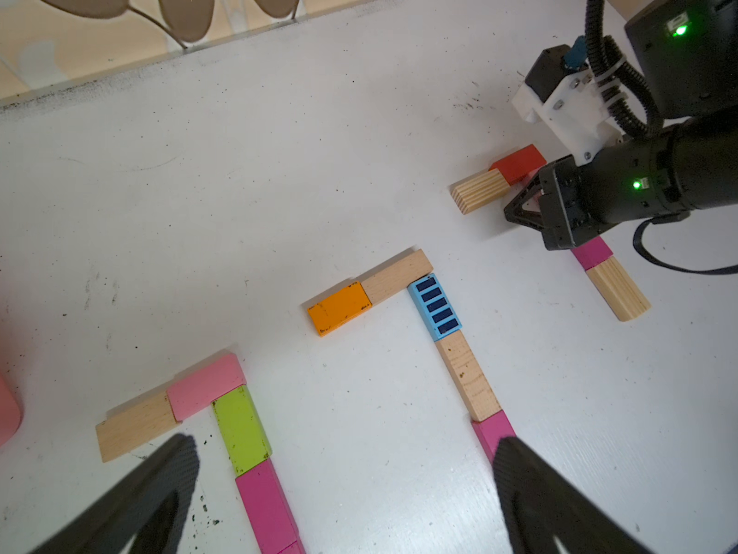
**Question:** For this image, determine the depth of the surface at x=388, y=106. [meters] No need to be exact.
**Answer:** 0.40

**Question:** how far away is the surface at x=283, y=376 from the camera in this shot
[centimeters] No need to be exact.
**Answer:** 28

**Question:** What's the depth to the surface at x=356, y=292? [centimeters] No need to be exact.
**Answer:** 30

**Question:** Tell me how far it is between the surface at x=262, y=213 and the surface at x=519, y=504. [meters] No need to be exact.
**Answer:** 0.32

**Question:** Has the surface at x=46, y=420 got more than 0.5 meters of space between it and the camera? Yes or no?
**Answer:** No

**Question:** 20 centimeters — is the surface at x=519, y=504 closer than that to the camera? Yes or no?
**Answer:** Yes

